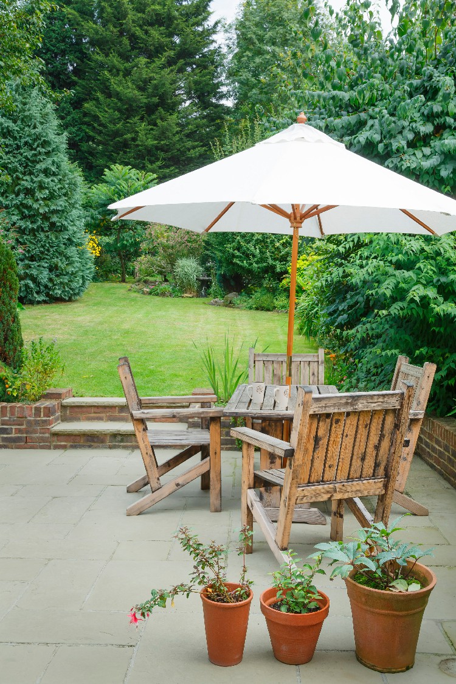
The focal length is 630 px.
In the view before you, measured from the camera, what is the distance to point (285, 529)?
2.93 meters

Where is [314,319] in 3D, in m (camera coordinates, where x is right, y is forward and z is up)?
(1.11, 8.08, 0.29)

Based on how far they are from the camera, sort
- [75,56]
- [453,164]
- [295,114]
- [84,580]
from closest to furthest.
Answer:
[84,580], [453,164], [295,114], [75,56]

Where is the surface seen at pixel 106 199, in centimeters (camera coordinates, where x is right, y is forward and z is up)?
(-333, 1741, 392)

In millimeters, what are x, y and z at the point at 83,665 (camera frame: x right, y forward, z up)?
(-542, 2377, -1213)

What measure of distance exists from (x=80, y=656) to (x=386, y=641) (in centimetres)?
116

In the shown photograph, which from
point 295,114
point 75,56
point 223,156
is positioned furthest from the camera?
point 75,56

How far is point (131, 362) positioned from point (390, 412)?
5185 mm

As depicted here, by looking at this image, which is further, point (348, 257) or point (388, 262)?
point (348, 257)

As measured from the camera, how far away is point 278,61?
23.8m

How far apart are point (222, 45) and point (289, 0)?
331 cm

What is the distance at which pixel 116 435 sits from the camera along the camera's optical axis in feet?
18.1

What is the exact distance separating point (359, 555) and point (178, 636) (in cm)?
83

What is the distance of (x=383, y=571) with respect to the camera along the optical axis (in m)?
2.39

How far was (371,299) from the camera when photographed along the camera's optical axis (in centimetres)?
605

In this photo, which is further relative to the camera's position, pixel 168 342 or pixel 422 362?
pixel 168 342

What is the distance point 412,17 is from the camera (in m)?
6.10

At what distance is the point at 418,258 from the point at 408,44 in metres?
2.24

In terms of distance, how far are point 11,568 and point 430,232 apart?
329cm

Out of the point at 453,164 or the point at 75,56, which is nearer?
the point at 453,164

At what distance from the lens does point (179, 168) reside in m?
24.0

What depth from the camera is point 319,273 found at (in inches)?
298

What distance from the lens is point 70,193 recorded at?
1232cm
